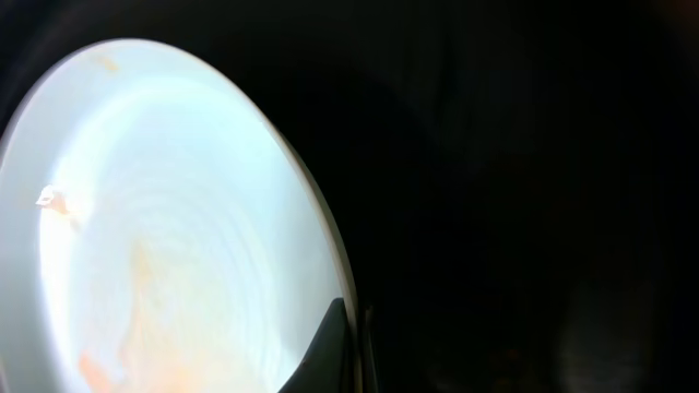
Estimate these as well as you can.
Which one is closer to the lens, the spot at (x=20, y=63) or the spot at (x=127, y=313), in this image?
The spot at (x=127, y=313)
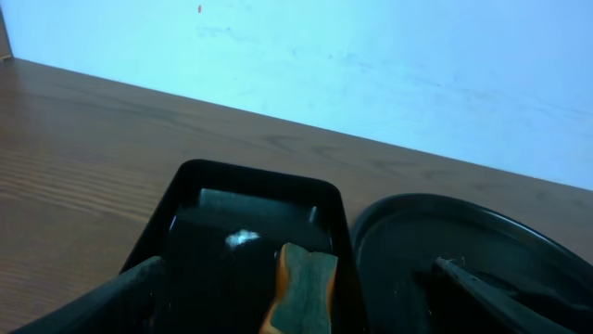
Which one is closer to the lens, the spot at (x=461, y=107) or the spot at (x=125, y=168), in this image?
The spot at (x=125, y=168)
